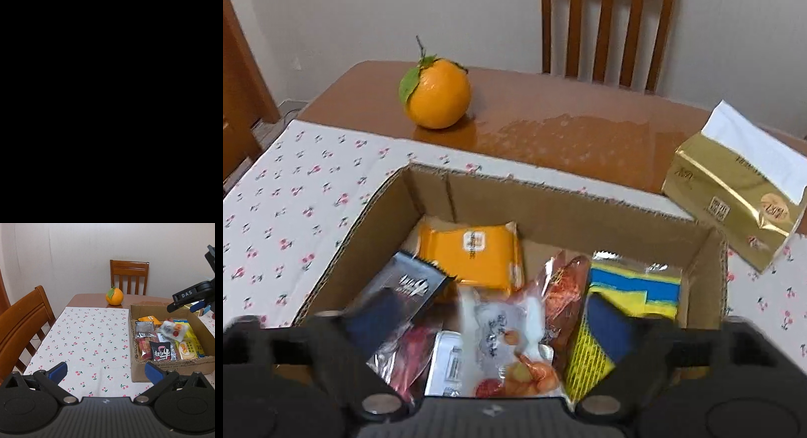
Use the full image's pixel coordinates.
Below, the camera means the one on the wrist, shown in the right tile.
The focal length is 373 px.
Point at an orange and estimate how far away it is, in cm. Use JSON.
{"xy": [438, 100], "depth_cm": 39.3}
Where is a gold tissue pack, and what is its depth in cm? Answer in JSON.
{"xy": [740, 187], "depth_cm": 26.8}
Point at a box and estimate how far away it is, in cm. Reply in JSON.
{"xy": [555, 193], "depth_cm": 26.3}
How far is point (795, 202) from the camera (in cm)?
24.9
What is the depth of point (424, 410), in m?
0.055
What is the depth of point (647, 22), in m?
0.878
